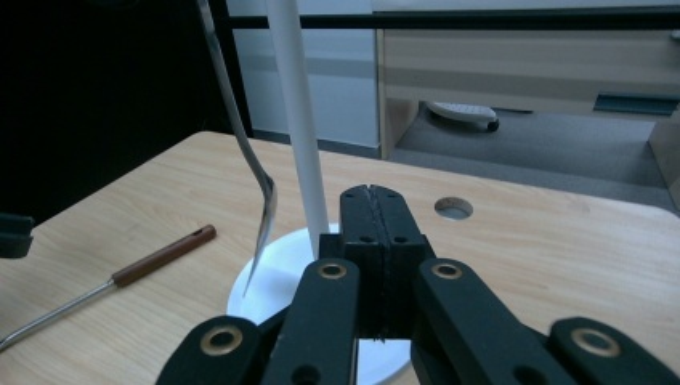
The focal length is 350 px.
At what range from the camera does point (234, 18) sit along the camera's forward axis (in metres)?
1.310

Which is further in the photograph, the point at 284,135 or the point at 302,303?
the point at 284,135

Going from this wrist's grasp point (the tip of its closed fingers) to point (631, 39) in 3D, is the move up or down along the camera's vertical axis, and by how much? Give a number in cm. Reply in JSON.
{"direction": "up", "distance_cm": 47.3}

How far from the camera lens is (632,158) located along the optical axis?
5.032 feet

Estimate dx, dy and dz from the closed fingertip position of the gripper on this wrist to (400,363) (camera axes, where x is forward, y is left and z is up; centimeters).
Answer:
(17.6, -4.2, -13.6)

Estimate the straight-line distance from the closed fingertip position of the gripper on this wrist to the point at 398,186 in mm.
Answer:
410

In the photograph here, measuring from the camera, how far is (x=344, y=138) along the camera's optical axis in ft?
5.757

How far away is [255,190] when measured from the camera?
539 mm

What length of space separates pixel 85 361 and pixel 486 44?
4.574 ft

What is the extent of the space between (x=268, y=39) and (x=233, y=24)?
1.049 feet

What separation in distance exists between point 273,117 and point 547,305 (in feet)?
5.717

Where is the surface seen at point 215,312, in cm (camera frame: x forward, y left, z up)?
(36.0, 12.8, -12.4)

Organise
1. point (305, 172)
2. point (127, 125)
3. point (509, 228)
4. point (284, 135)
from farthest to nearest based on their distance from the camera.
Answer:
point (284, 135) > point (127, 125) > point (509, 228) > point (305, 172)

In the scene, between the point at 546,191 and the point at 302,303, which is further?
the point at 546,191

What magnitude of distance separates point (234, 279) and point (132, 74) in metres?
1.430

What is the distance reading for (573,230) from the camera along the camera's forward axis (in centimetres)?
40.8

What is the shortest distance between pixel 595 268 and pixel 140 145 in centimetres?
172.5

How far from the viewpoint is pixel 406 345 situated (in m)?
0.299

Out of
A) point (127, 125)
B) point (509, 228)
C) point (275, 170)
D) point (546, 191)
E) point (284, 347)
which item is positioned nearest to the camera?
point (284, 347)

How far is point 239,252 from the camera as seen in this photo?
42.9 cm

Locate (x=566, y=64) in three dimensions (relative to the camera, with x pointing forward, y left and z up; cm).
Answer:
(117.0, -77.0, 43.1)

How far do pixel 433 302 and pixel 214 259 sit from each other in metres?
0.402

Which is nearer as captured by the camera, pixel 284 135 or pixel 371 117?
pixel 371 117

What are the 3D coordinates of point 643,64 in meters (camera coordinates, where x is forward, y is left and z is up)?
(1.073, -0.944, 0.394)

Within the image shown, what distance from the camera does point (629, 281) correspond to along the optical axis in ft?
1.132

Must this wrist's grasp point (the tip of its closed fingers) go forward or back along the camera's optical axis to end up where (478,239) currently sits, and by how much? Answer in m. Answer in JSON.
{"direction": "forward", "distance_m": 0.297}

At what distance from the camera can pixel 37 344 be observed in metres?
0.346
